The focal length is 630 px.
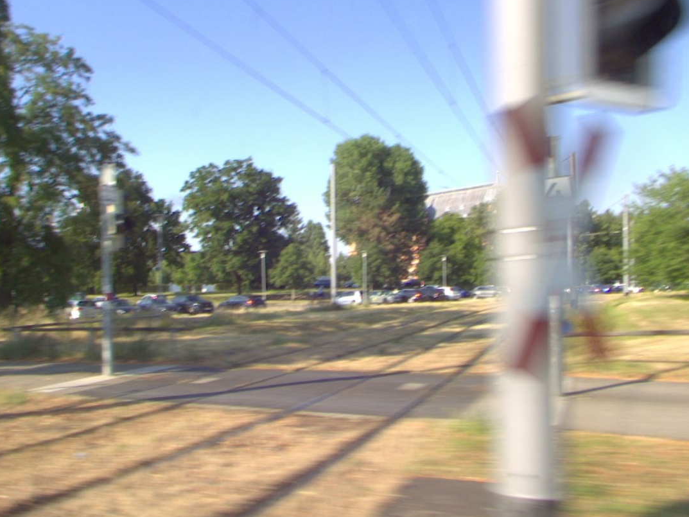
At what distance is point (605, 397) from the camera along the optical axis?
8.87 meters

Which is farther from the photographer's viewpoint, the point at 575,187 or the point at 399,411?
the point at 399,411

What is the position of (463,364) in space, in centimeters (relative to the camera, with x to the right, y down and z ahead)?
(256, 221, 1364)

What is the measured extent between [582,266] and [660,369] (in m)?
9.13

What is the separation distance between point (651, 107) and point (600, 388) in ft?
24.0

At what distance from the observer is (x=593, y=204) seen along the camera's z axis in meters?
3.12

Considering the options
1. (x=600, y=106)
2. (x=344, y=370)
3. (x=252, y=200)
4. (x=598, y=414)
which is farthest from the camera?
(x=252, y=200)

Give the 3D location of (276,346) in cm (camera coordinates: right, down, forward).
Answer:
(-192, 240, 1755)

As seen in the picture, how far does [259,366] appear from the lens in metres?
13.3

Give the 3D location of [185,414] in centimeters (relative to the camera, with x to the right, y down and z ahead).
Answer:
(-210, 197, 807)

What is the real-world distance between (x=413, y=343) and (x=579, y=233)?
1544cm

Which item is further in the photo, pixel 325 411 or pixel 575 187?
pixel 325 411

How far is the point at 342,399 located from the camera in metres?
9.23

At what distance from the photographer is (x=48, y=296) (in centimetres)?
2736

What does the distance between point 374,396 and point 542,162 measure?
22.4ft

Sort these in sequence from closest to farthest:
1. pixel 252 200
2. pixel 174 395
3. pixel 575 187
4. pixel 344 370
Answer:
pixel 575 187 < pixel 174 395 < pixel 344 370 < pixel 252 200

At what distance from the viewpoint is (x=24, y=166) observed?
23.9 metres

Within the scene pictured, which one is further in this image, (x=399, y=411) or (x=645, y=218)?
(x=645, y=218)

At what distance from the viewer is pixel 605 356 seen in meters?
3.40

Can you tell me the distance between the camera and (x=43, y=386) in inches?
415

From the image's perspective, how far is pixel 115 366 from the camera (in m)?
13.4

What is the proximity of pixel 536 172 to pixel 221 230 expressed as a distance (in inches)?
2671

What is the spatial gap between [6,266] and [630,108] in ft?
86.5
